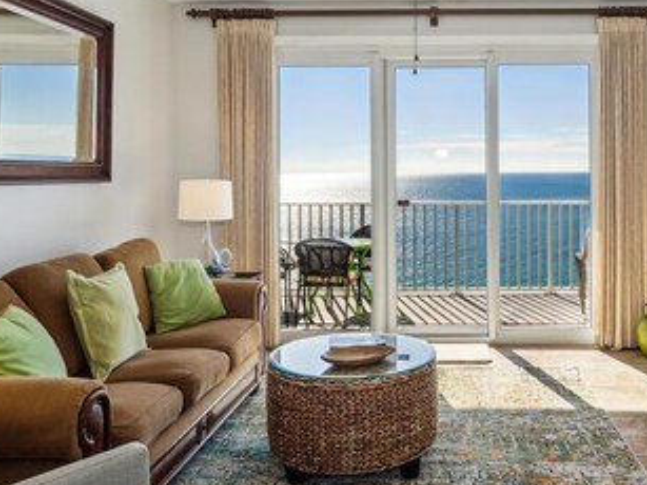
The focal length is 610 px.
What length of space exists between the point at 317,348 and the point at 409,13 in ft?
8.73

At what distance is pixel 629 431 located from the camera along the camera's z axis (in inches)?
118

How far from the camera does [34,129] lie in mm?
3374

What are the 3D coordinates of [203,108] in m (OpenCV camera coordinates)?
(-0.88, -1.03, 4.80)

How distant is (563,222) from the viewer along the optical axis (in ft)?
15.6

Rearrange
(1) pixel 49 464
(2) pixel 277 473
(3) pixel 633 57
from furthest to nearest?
(3) pixel 633 57, (2) pixel 277 473, (1) pixel 49 464

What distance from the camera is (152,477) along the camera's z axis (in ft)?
8.68

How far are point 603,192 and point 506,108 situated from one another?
3.20ft

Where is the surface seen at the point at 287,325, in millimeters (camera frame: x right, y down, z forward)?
(-239, 634, 5086)

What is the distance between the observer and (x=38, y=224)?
3.48 meters

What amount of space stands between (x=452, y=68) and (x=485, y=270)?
1.61 metres

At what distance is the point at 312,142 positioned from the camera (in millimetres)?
4795

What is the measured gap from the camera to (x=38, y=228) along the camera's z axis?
3.48 metres

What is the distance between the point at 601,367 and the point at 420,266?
1.57 meters

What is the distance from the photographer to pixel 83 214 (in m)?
3.83

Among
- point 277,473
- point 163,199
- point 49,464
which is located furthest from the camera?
point 163,199

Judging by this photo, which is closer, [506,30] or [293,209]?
[506,30]

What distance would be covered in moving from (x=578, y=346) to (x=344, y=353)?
2484 millimetres

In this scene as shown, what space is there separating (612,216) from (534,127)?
89 cm

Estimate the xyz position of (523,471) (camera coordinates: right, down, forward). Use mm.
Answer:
(888, 994, 2692)

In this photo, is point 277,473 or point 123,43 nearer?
point 277,473

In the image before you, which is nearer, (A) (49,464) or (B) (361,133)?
(A) (49,464)

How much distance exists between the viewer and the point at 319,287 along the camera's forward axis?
4.94 meters
